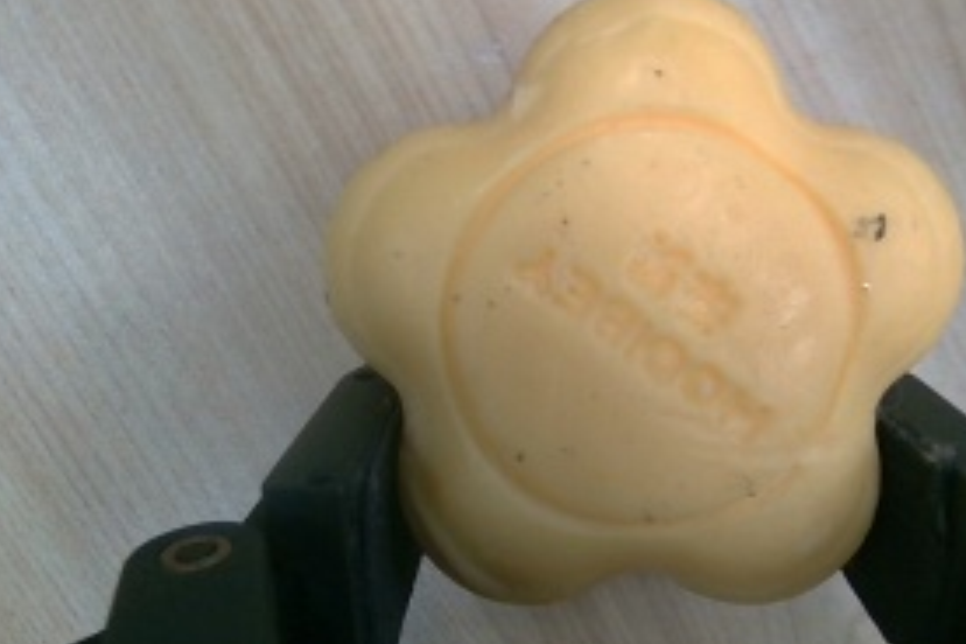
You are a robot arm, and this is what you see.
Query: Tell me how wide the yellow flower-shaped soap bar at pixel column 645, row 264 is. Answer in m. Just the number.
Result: 0.061
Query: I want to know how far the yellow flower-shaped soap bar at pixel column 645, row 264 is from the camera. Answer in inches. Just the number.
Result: 2.6
